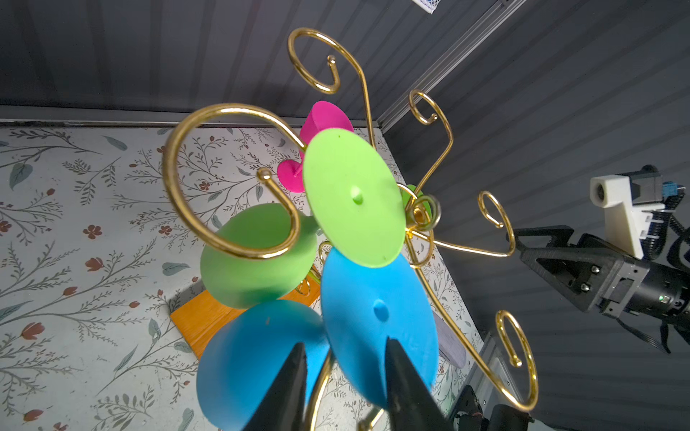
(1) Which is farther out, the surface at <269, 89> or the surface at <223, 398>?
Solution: The surface at <269, 89>.
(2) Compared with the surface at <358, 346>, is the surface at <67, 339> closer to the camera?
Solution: Nope.
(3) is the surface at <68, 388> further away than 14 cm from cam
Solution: Yep.
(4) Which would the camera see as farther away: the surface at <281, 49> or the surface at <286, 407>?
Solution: The surface at <281, 49>.
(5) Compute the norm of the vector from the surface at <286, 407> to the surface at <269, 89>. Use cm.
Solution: 54.0 cm.
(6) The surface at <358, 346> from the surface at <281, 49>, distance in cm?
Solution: 47.7 cm.
